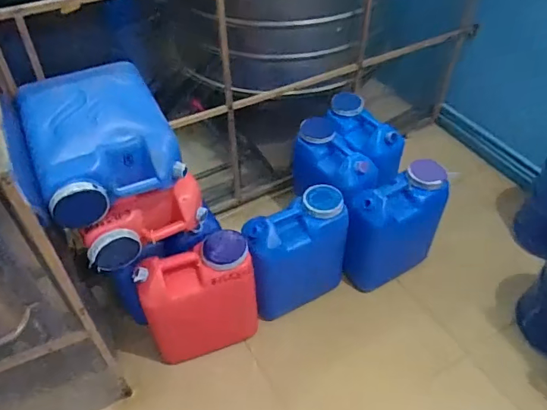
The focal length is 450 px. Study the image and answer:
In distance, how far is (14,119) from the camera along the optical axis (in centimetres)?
108.8

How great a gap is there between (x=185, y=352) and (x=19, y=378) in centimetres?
46.3

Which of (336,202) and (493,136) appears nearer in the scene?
(336,202)

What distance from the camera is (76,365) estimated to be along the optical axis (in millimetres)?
1330

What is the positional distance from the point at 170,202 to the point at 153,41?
23.04 inches

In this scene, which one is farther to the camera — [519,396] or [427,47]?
[427,47]

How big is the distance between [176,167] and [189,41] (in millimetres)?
591

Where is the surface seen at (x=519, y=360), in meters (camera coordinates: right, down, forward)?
(0.768, 0.486, 1.415)

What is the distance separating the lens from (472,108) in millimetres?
2031

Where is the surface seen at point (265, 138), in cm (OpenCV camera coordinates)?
(-3.4, -28.4, 193.2)

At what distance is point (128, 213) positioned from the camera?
1.133 meters

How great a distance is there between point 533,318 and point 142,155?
1280 mm

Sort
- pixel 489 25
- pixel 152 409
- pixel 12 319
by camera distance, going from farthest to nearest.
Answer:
1. pixel 489 25
2. pixel 152 409
3. pixel 12 319

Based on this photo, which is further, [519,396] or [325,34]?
[325,34]

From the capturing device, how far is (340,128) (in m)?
1.685

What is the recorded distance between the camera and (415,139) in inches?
90.74

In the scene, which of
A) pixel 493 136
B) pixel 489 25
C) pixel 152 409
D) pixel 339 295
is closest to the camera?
pixel 152 409

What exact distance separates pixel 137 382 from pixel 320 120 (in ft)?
3.560

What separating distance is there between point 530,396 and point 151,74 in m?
1.558

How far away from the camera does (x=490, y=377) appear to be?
1437 mm

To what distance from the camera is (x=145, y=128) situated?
1.100 m

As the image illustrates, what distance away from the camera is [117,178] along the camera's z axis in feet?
3.429

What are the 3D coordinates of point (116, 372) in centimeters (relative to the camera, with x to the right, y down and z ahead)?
(-47.4, 50.6, 137.4)
